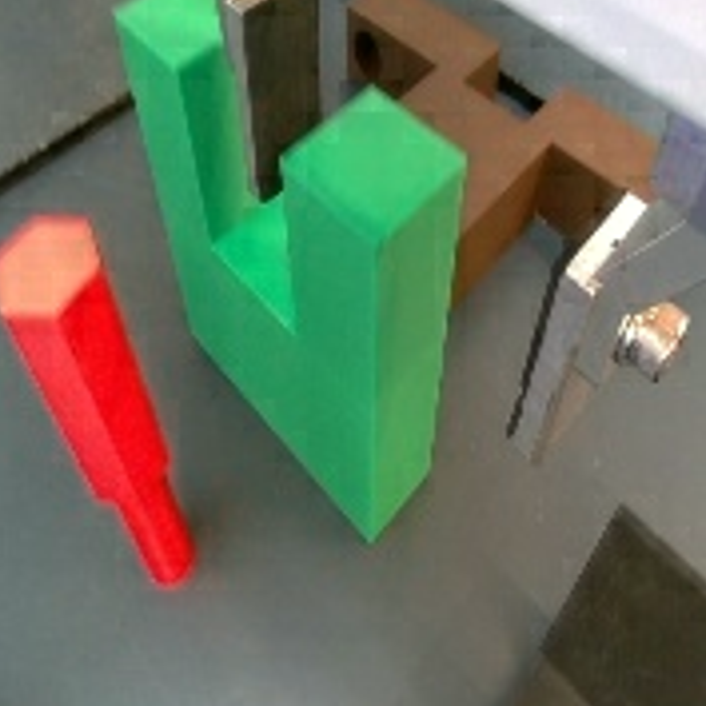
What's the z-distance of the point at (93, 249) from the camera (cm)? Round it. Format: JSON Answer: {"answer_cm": 13}
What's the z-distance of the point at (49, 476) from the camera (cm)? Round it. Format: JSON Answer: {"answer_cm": 22}
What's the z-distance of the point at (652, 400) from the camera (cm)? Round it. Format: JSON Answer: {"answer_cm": 23}
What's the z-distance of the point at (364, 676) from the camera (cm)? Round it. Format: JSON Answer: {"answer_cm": 18}
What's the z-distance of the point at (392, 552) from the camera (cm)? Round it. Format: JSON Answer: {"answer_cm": 20}
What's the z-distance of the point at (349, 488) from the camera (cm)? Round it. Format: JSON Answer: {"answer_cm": 20}
